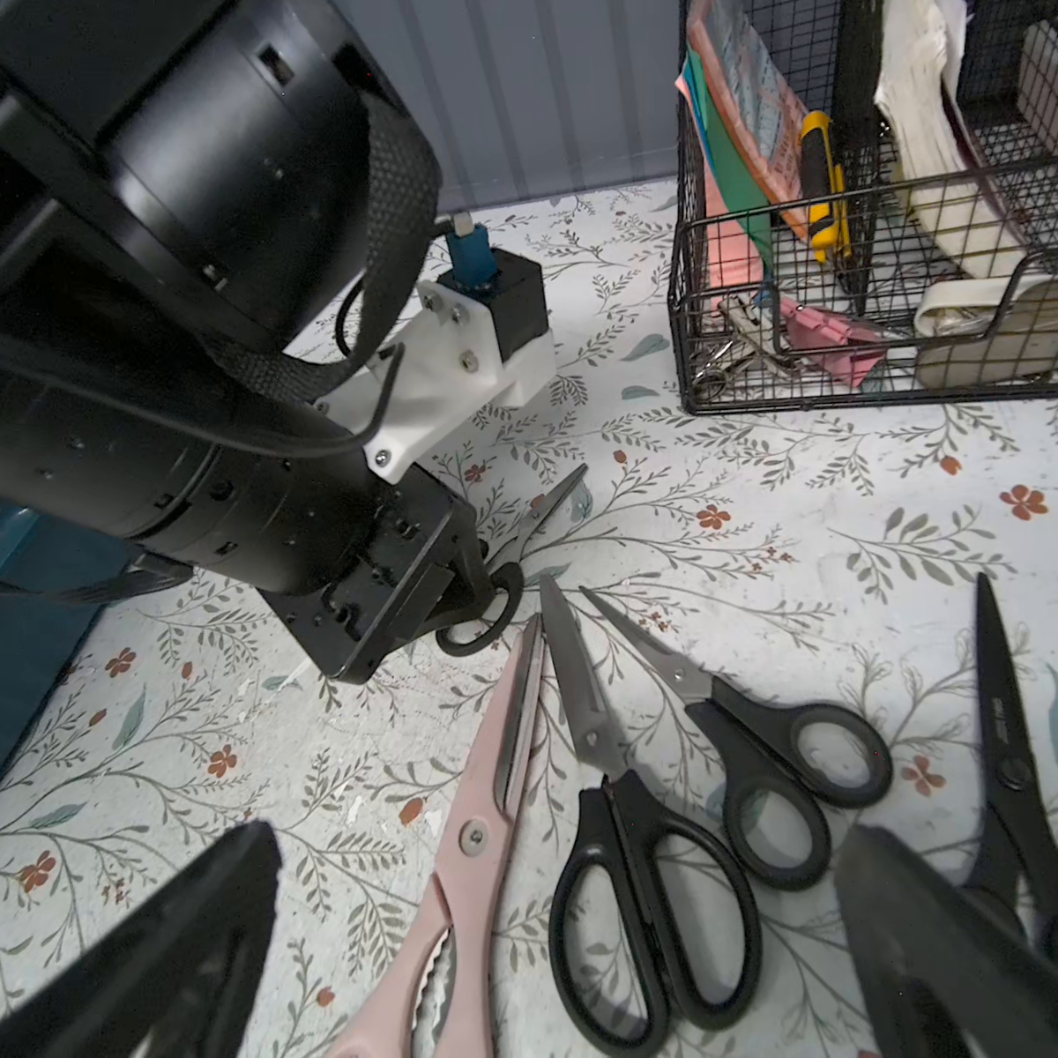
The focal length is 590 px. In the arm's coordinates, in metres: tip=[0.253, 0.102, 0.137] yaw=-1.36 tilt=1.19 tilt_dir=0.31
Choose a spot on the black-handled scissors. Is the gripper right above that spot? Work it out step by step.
Black-handled scissors: pixel (628, 821)
Where the gripper would land: (662, 962)
Offset right in the image ≈ -0.008 m
Offset up in the image ≈ 0.040 m
Image right, in the arm's axes = (cos(yaw), sin(yaw)) = (cos(-1.36), sin(-1.36)) = (0.209, -0.978)
Image up, in the arm's axes = (-sin(yaw), cos(yaw)) = (0.978, 0.209)
Move = offset right × image right + offset up × image up = -0.008 × (0.209, -0.978) + 0.040 × (0.978, 0.209) = (0.037, 0.016) m
Target = tip + move = (0.253, 0.102) + (0.037, 0.016) = (0.290, 0.118) m
Length of the move = √(0.037² + 0.016²) = 0.040 m
Lined up (within 0.02 m)? 0.040 ≥ 0.02, so no
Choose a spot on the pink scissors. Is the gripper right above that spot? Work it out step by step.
Pink scissors: pixel (463, 887)
Where the gripper would land: (662, 962)
Offset right in the image ≈ -0.071 m
Offset up in the image ≈ 0.023 m
Image right, in the arm's axes = (cos(yaw), sin(yaw)) = (cos(-1.36), sin(-1.36)) = (0.209, -0.978)
Image up, in the arm's axes = (-sin(yaw), cos(yaw)) = (0.978, 0.209)
Move = offset right × image right + offset up × image up = -0.071 × (0.209, -0.978) + 0.023 × (0.978, 0.209) = (0.008, 0.074) m
Target = tip + move = (0.253, 0.102) + (0.008, 0.074) = (0.261, 0.176) m
Length of the move = √(0.008² + 0.074²) = 0.074 m
Lined up (within 0.02 m)? 0.074 ≥ 0.02, so no
